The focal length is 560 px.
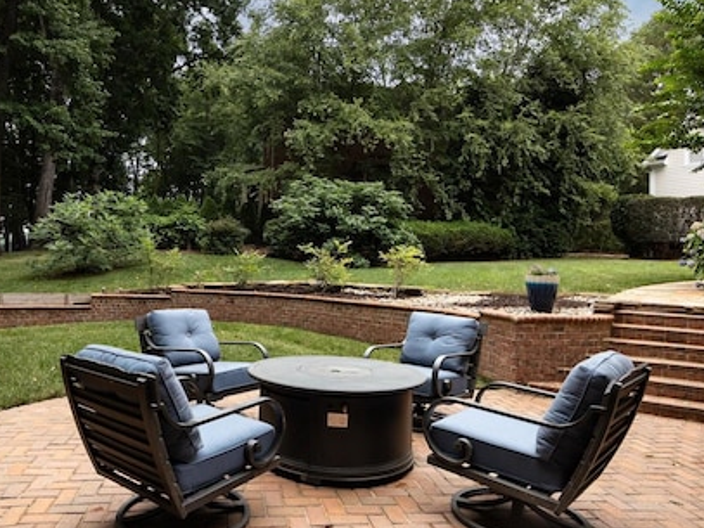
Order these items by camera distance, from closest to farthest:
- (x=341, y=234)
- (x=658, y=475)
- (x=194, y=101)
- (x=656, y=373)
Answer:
(x=658, y=475)
(x=656, y=373)
(x=341, y=234)
(x=194, y=101)

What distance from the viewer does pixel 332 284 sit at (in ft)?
30.1

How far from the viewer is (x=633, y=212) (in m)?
19.9

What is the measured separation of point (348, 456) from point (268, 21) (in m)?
16.2

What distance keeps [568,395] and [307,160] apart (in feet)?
43.7

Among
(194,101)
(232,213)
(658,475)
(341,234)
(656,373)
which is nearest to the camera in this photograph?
(658,475)

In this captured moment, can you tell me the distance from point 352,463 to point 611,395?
1590mm

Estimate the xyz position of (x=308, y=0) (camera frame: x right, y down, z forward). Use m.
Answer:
(-1.27, -7.38, 16.06)

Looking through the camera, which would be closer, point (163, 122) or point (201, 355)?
point (201, 355)

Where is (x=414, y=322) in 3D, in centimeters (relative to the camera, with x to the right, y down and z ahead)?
(55, 54, 516)

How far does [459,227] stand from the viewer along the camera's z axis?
15689mm

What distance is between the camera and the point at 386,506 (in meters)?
3.22

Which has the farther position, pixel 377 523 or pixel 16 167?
pixel 16 167

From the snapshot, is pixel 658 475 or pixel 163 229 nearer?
pixel 658 475

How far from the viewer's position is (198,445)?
2.66 meters

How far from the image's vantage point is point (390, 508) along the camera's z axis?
3.21 m

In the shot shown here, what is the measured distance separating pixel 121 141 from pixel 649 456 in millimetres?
23351

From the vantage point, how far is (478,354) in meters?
4.74

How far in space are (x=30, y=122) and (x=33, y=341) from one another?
11.1 meters

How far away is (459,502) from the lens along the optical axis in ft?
10.7

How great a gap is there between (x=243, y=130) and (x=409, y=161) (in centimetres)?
540

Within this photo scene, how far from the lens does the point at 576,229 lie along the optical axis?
741 inches

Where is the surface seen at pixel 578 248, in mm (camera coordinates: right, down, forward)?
(7474, -492, 19393)
